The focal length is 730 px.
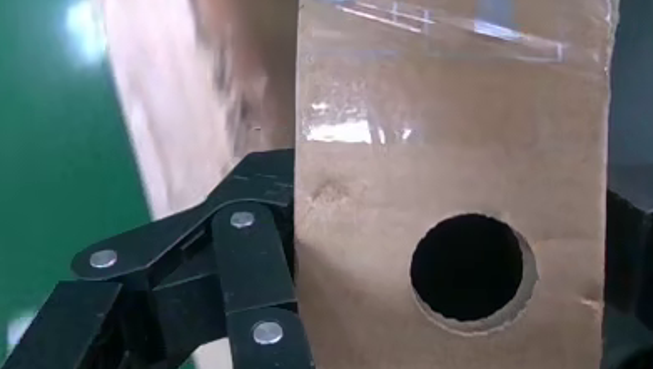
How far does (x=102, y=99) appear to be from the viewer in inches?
23.46

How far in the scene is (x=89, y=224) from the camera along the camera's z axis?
617mm

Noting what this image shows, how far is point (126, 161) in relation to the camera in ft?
1.959

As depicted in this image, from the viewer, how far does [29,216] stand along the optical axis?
634 mm

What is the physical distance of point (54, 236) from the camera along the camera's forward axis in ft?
2.064

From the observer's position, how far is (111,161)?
601 millimetres

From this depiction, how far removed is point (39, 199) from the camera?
629mm
